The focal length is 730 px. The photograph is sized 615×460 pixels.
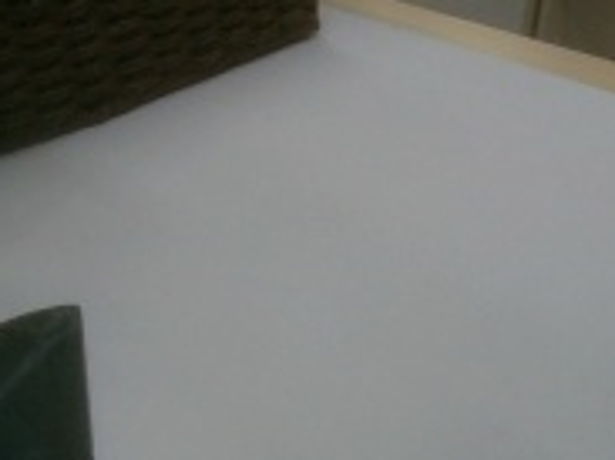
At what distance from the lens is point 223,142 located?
1.340ft

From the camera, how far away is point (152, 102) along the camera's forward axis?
1.489ft

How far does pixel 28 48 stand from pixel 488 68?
0.919ft

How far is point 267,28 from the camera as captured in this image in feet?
1.636

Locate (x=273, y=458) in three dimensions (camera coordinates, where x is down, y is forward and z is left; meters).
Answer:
(0.074, 0.230, 0.011)

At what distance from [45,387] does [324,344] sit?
0.644 feet

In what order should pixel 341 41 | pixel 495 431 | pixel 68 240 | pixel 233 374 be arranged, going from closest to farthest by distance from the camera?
pixel 495 431
pixel 233 374
pixel 68 240
pixel 341 41

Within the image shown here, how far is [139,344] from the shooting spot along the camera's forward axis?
0.901 feet

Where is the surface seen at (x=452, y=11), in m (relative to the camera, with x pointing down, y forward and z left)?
(-0.739, 2.575, -0.492)

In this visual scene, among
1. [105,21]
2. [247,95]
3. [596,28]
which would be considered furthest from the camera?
[596,28]

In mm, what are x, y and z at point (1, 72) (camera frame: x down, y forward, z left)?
(-82, 386, 159)

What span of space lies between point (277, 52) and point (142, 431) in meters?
0.336

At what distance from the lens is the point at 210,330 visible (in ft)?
0.923

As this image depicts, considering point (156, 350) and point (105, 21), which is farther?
point (105, 21)

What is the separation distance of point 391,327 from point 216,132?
0.608 ft

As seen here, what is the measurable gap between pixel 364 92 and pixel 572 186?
0.149 metres

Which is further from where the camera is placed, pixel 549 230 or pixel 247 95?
pixel 247 95

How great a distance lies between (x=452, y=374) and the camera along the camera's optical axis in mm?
260

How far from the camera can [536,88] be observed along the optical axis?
458mm

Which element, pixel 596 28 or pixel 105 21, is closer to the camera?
pixel 105 21

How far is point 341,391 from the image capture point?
0.833ft

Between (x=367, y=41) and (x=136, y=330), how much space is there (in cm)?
31.9

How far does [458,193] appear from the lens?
360 mm
